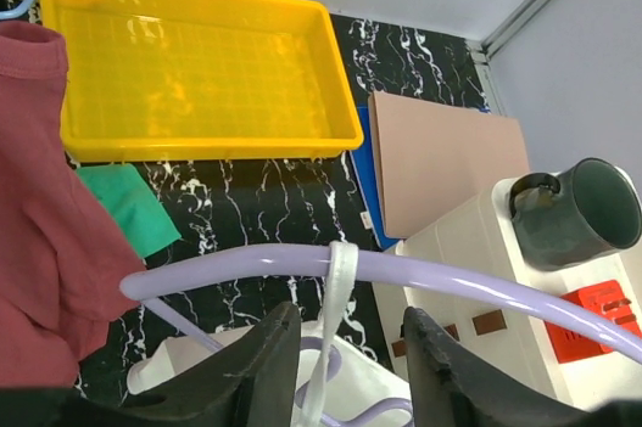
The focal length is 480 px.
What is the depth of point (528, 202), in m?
0.45
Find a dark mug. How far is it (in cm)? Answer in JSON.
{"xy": [576, 215], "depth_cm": 40.8}
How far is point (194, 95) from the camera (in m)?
0.64
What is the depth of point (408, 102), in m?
0.77
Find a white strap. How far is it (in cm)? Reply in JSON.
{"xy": [339, 286], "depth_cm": 14.8}
